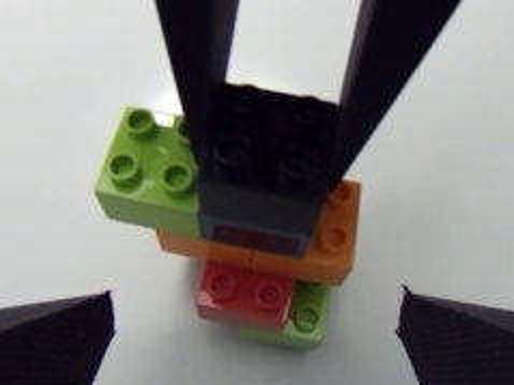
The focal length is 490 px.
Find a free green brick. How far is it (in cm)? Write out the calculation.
Position in the image: (149, 175)
Edges: (144, 224), (167, 124)
Size in the image = sqrt((167 - 144)^2 + (224 - 124)^2) = 103 px
Real size: about 3.1 cm
Depth = focal length * real size / size in the image = 490 * 3.1 / 103 = 14.7 cm
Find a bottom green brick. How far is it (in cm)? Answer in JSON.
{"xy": [302, 336], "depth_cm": 17.5}
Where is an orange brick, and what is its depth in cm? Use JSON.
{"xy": [325, 265], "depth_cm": 14.8}
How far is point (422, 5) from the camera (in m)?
0.09
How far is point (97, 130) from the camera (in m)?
0.25
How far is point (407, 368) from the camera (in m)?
0.20
